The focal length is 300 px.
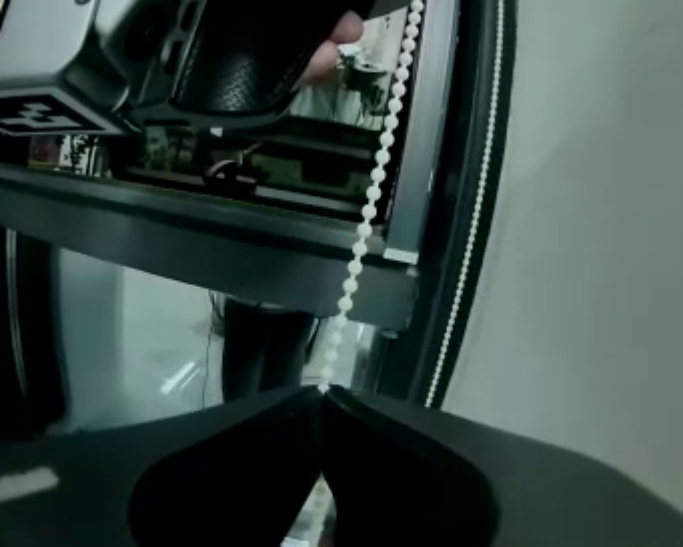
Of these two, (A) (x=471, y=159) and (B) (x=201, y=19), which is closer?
(B) (x=201, y=19)

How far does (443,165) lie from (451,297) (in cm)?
12.9

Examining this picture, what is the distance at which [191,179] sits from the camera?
652mm

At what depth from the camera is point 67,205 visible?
305mm

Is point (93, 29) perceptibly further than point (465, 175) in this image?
No

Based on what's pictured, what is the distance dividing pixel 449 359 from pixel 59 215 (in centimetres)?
49.8

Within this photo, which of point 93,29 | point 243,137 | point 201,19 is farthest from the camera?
point 243,137

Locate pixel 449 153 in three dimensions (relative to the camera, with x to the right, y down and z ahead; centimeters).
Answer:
(10.4, -11.3, 26.5)

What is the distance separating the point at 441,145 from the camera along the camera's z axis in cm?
27.0

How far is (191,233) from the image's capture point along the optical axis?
307mm

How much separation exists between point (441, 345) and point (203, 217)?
10.45 inches

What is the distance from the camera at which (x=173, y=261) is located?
1.031 ft

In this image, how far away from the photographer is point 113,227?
12.16 inches

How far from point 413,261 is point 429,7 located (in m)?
0.261

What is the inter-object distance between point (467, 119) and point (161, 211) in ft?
1.065

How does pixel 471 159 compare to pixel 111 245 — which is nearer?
pixel 471 159

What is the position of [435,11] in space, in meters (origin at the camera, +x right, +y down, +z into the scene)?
(0.097, -0.261, 0.233)

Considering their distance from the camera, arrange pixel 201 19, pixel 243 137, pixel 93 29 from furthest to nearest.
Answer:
pixel 243 137
pixel 201 19
pixel 93 29

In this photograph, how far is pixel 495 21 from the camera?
0.200 metres

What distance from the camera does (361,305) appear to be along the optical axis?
31.6 centimetres

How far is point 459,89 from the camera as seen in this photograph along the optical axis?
0.251 meters

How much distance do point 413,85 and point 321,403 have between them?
0.284 metres

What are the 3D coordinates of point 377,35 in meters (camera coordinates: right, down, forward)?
(0.071, -0.442, 0.463)
